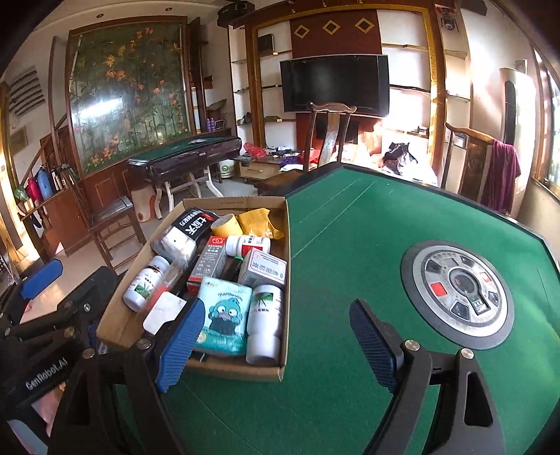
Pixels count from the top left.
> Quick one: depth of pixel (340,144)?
Depth: 1.185 metres.
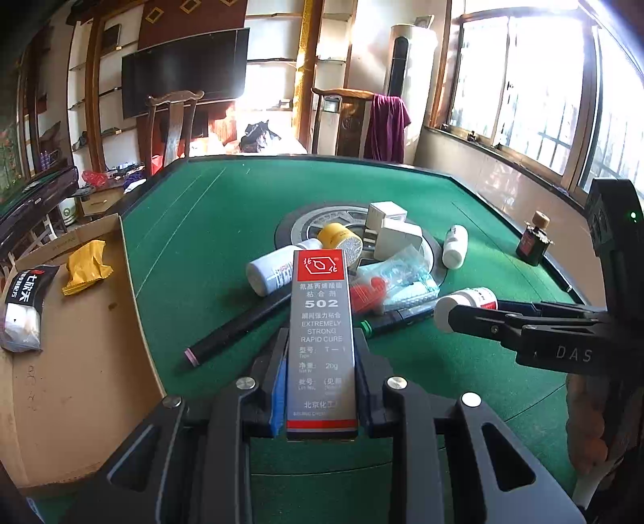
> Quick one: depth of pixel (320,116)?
Depth: 1.144 metres.
